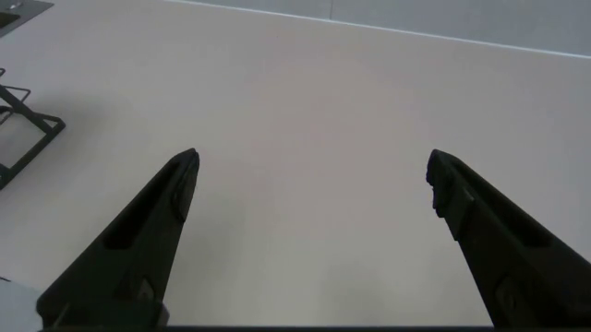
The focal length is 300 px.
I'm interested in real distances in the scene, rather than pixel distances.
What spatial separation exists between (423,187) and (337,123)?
0.138 metres

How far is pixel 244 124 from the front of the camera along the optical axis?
41.4 centimetres

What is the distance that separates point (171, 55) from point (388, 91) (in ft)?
1.167

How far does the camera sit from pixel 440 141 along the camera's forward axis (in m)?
0.391

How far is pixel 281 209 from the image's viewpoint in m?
0.345

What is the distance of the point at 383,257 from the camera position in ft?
1.023

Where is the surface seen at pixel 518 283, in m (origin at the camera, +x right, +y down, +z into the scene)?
(0.054, 0.029, 0.073)

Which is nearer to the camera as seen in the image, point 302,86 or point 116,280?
point 116,280

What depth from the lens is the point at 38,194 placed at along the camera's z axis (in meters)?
0.370

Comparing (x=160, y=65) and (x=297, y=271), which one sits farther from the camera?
(x=160, y=65)

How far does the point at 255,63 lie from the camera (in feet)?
1.588

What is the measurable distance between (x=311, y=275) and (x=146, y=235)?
0.253 meters

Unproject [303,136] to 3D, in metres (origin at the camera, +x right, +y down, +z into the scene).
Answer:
(0.012, -0.039, 0.401)

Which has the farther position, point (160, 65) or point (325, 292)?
point (160, 65)

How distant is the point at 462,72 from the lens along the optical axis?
46.4cm

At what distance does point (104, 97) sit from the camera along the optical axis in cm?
45.4

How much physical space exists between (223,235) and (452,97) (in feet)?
1.206
